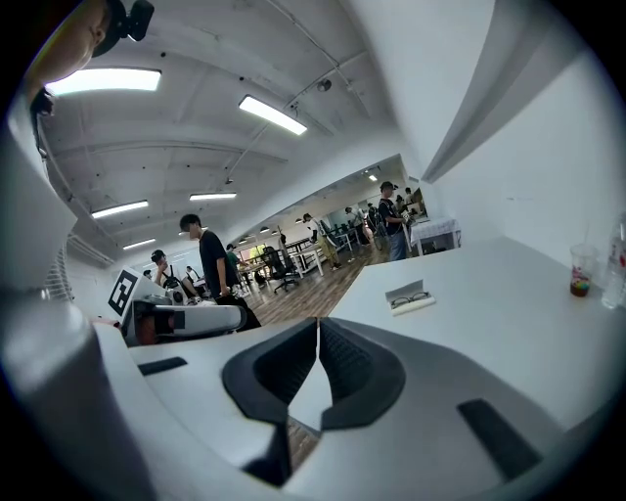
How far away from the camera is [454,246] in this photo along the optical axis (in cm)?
158.4

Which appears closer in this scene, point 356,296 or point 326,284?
point 356,296

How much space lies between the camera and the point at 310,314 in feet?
7.016

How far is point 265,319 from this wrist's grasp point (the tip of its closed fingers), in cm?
275.4

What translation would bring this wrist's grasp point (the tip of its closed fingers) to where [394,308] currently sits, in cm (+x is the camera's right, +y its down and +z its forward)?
(28.1, 16.8, 36.6)

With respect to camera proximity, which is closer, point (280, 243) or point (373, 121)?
point (373, 121)

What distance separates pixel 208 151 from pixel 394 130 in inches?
159.11

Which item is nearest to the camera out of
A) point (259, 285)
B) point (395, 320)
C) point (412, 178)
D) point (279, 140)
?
point (395, 320)

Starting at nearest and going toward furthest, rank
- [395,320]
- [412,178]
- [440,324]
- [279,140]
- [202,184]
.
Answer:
[440,324] < [395,320] < [412,178] < [279,140] < [202,184]

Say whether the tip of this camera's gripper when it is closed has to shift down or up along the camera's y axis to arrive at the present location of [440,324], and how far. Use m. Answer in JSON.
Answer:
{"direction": "down", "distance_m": 0.177}

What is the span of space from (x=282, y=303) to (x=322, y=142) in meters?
3.881

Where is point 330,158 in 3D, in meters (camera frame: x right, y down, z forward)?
(0.278, -2.148, 3.219)

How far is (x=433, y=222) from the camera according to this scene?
67.50 inches

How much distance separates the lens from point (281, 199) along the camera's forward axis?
4325 mm

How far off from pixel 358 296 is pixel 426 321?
35.1cm

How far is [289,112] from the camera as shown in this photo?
182.1 cm

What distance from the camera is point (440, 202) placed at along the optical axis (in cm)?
186.7

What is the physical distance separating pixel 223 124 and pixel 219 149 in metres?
0.604

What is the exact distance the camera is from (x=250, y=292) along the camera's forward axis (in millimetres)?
4521

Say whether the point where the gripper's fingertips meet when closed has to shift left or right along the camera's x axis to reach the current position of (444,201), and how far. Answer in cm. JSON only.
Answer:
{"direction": "right", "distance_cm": 181.8}

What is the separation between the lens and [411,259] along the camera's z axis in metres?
0.900

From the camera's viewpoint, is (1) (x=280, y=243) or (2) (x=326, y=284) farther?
(1) (x=280, y=243)

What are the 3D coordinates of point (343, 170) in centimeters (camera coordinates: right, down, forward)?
(58.0, -175.9, 313.3)

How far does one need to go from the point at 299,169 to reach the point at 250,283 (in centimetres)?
430.3

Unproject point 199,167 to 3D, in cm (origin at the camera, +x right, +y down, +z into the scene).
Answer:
(-308.0, -205.0, 290.3)

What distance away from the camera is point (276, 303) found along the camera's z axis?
2.979 m

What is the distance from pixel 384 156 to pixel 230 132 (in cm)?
310.8
